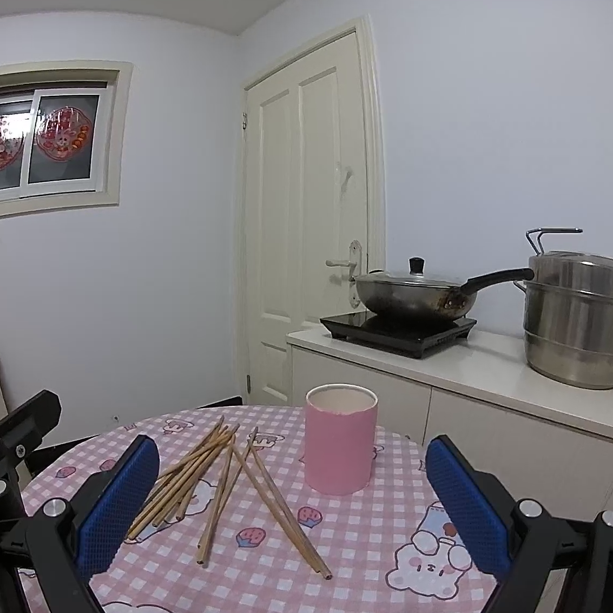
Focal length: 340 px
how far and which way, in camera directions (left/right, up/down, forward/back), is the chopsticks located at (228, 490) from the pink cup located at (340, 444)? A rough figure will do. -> 12cm left; 7cm down; 2cm forward.
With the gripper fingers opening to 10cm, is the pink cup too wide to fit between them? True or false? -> False.
